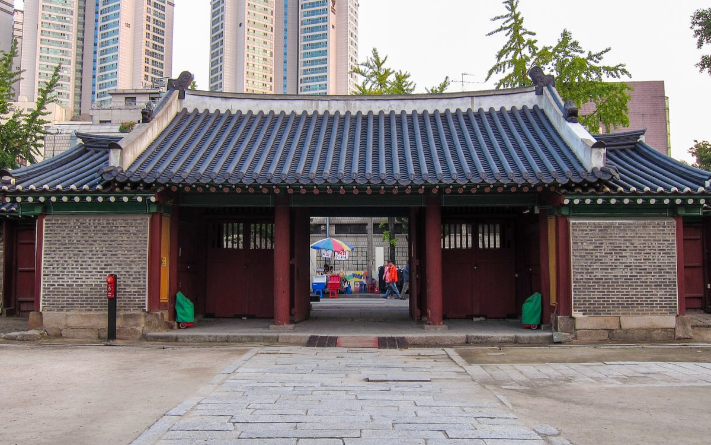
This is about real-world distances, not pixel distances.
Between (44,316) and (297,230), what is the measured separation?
5.38 m

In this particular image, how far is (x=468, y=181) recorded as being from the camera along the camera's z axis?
10.0m

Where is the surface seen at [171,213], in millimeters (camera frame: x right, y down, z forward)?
(-3833, -179, 11445)

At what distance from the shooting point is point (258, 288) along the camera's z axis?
43.5 feet

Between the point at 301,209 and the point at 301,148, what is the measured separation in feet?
4.98

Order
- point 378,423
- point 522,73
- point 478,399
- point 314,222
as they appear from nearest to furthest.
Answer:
point 378,423 < point 478,399 < point 522,73 < point 314,222

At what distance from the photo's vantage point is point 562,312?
10.6 m

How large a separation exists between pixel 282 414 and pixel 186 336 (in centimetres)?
569

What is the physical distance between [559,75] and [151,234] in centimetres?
1581

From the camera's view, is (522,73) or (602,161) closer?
(602,161)

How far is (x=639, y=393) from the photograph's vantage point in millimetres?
6672

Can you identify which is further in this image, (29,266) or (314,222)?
(314,222)

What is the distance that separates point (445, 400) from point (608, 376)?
113 inches

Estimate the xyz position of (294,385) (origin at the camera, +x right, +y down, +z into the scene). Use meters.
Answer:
(-0.78, 2.08, 7.03)

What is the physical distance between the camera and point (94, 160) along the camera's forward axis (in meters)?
12.2

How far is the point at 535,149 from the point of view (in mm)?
11289

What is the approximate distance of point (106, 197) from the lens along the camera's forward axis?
10.6 metres

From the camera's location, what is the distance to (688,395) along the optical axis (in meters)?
6.58

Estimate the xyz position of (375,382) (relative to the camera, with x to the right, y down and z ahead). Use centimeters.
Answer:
(27, 212, 728)

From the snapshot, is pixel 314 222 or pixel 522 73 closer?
pixel 522 73

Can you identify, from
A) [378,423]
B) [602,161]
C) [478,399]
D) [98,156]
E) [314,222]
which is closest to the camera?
[378,423]

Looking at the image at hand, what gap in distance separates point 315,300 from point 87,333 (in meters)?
7.31

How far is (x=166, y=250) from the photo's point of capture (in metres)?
11.4
